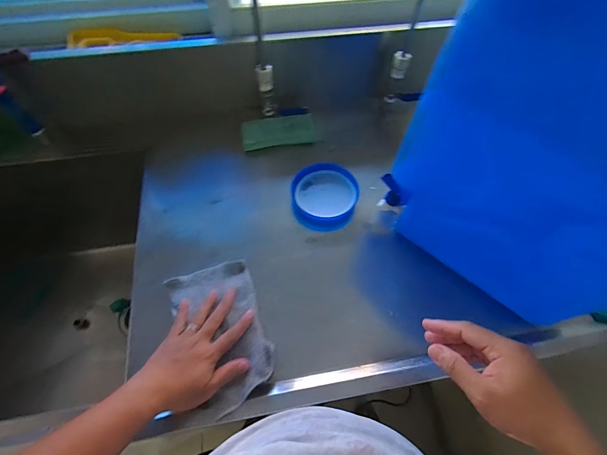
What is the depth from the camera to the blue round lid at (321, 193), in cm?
58.2
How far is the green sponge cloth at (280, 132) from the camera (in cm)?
65.5
